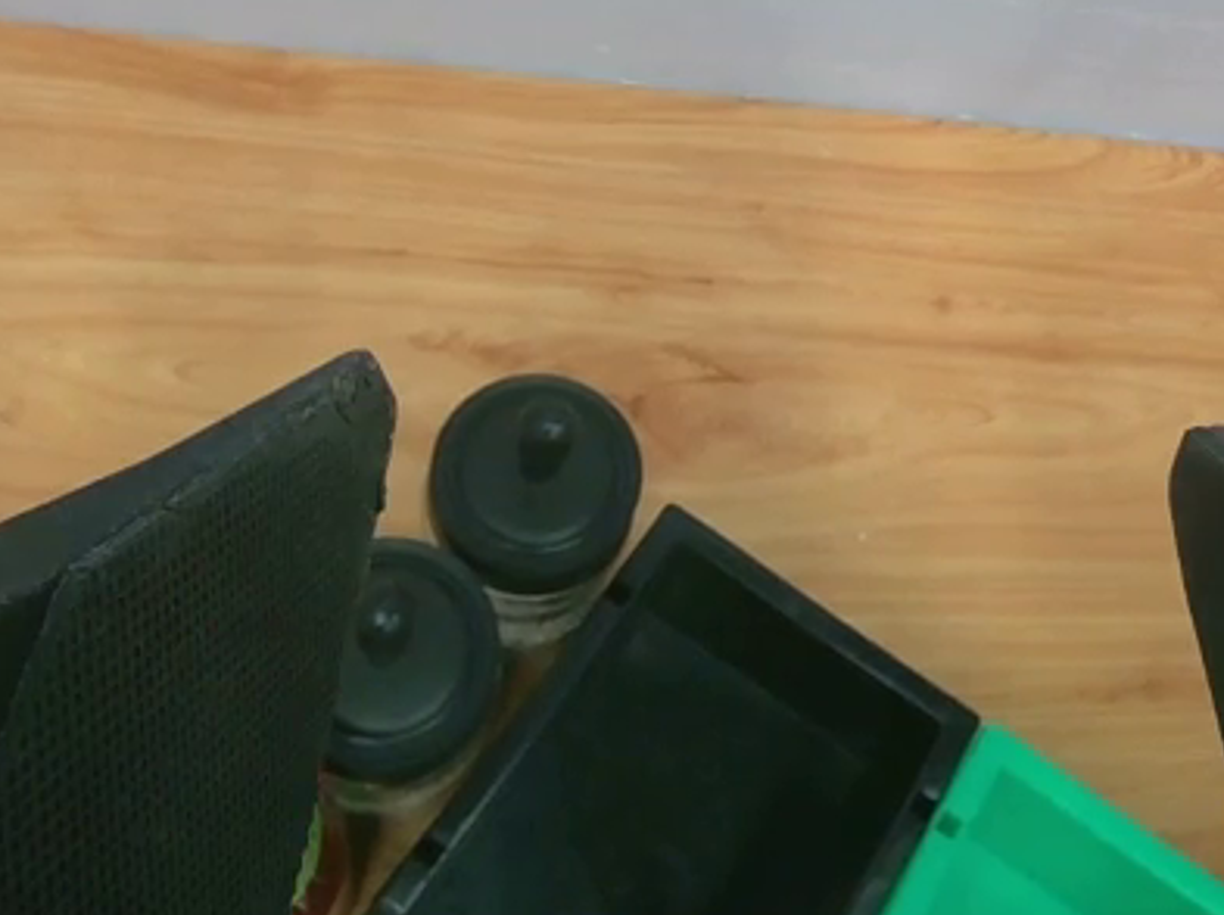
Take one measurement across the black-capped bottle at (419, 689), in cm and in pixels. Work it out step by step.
Real span ≈ 6.2 cm
Edge pixels: (401, 792), (444, 556)
Span in pixels = √((444 − 401)² + (792 − 556)²) = 240 px
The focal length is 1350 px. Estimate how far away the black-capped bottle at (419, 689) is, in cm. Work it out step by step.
Distance from the camera = focal length × real span / span in pixels = 1350 × 6.2 / 240 = 34.9 cm
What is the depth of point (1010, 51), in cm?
59.3
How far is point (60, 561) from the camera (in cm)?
8.7
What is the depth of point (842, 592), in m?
0.512
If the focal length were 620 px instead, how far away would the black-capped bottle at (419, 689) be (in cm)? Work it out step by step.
Distance from the camera = focal length × real span / span in pixels = 620 × 6.2 / 240 = 16.0 cm
